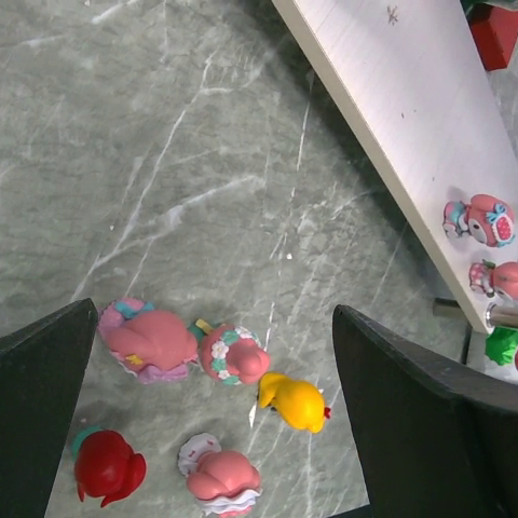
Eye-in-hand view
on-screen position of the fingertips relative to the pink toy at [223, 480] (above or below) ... above
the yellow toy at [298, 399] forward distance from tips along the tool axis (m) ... 0.047
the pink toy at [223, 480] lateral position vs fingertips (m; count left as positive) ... -0.003
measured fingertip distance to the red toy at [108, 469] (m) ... 0.143
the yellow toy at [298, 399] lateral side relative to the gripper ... right
